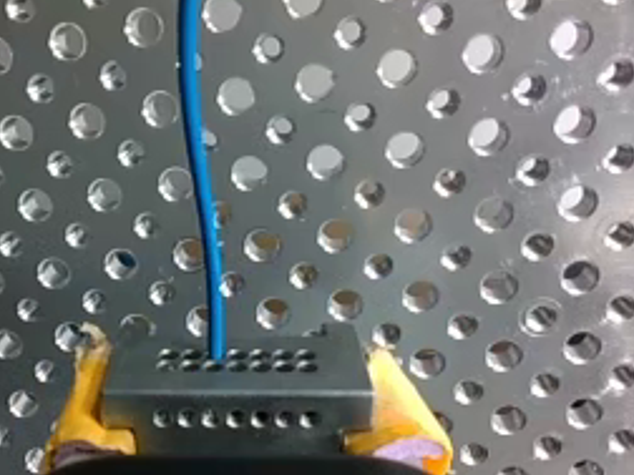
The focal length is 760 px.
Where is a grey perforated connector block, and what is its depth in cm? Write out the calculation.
Position in the image: (270, 400)
Edges: (104, 389), (371, 389)
Span in the image = 371 - 104 = 267 px
True span: about 4.1 cm
Distance from the camera = focal length * true span / span in the image = 760 * 4.1 / 267 = 11.7 cm
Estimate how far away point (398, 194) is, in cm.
19.6
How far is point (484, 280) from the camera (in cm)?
20.1
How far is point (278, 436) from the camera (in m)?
0.12
